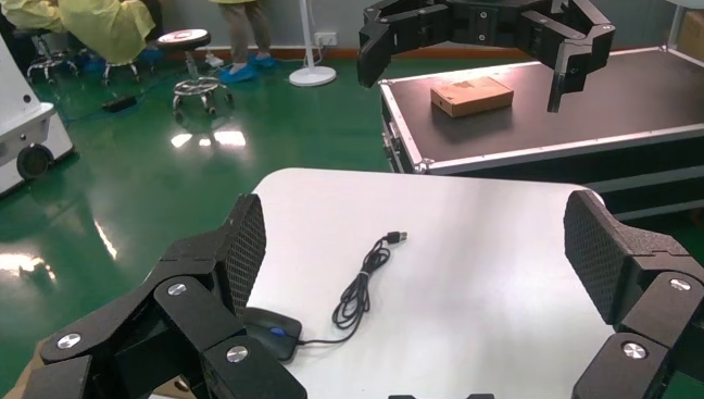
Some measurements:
dist the point at (x=161, y=237) to the point at (x=174, y=190) (m) = 0.38
range to the point at (x=174, y=190) (m) = 2.53
the point at (x=187, y=214) farther than the point at (x=522, y=117) by (m) = 0.75
